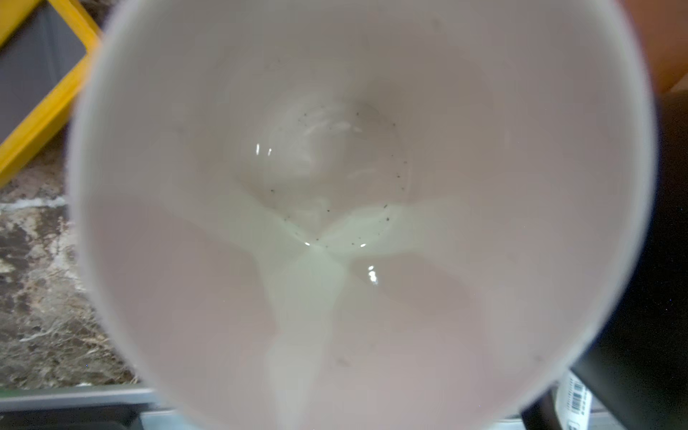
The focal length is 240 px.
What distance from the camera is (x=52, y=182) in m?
0.119

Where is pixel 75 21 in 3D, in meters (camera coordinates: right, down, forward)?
(-0.096, -0.067, 0.089)

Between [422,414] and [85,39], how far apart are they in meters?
0.160

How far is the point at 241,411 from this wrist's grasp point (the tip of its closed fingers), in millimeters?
48

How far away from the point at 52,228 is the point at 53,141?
1.69 inches

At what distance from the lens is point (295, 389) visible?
0.061m

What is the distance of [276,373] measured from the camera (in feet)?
0.201

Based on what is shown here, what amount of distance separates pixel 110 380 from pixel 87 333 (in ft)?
0.113

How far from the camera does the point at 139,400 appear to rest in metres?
0.157

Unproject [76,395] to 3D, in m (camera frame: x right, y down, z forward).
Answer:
(-0.165, 0.108, 0.153)

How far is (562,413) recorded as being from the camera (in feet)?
0.523

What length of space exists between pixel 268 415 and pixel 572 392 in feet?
0.655

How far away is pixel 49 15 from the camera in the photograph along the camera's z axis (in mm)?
88

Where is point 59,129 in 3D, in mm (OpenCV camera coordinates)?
(-117, -34, 102)

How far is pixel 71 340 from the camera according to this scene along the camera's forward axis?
0.469 ft

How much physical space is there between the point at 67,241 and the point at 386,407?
6.74 inches

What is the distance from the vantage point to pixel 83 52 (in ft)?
0.299

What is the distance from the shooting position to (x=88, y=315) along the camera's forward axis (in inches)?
5.48
